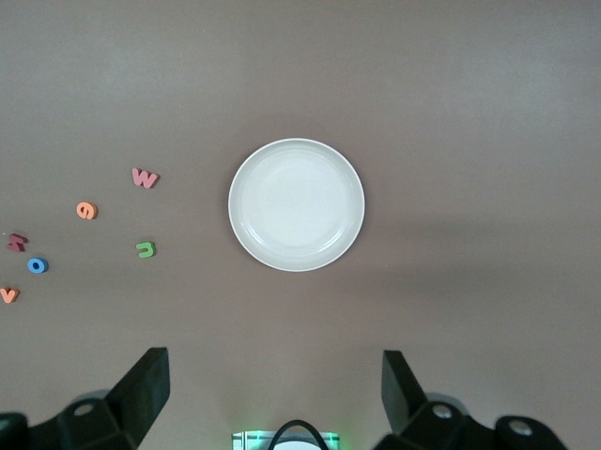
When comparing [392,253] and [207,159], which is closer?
[207,159]

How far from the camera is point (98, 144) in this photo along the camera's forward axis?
0.525 metres

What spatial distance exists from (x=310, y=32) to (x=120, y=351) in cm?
58.7

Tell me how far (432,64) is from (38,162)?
0.585 metres

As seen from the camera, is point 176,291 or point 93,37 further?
point 176,291

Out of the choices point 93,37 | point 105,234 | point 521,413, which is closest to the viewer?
point 93,37

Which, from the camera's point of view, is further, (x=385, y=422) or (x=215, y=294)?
(x=385, y=422)

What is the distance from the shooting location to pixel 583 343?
61.7cm

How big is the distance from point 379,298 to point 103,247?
44.6cm

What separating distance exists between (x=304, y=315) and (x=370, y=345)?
125 millimetres

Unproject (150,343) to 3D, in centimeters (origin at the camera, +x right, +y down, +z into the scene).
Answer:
(-25.7, 19.8, 61.0)

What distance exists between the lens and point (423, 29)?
19.40 inches

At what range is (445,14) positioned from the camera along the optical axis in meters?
0.489

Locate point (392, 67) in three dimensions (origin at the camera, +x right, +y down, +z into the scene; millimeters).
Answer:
(126, -223, 504)

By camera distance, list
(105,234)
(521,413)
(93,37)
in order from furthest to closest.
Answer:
(521,413) > (105,234) > (93,37)

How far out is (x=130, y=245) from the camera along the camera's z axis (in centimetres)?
56.5

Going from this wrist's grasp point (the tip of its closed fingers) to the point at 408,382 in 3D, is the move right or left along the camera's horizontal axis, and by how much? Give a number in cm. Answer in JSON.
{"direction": "right", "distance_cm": 4.6}

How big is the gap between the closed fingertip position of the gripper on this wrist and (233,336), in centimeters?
47.2

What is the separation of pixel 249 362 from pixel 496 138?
0.531 metres

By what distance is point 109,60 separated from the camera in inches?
19.56

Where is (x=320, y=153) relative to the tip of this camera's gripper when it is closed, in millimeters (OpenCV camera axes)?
(36, -164, 356)

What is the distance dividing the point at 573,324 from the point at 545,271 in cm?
11.7

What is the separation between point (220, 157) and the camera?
53.3 cm

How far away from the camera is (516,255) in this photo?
576 mm

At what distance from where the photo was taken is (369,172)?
1.774 feet

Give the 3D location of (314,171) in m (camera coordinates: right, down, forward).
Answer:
(0.016, -0.081, 0.534)

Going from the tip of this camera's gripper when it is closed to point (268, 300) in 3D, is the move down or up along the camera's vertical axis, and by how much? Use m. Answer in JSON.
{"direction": "down", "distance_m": 0.061}
